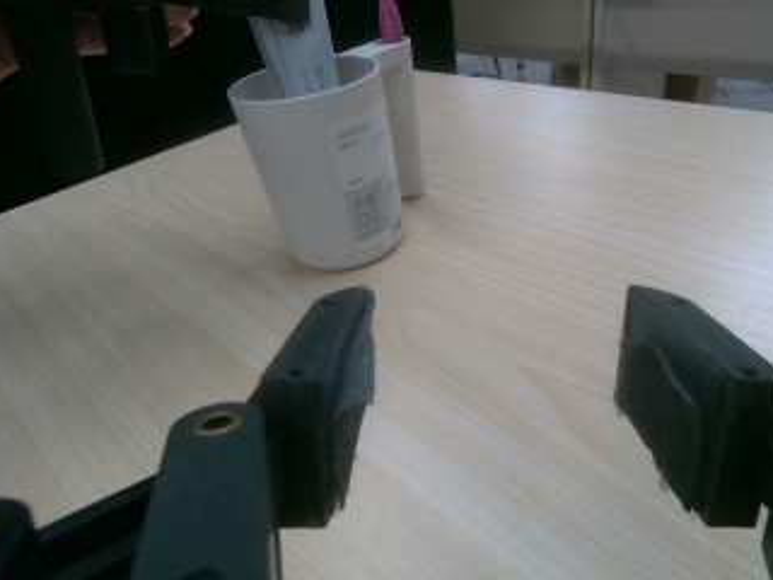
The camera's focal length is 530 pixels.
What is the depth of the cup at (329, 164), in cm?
26.7
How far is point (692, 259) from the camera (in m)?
0.264
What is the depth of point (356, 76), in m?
0.277
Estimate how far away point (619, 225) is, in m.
0.296
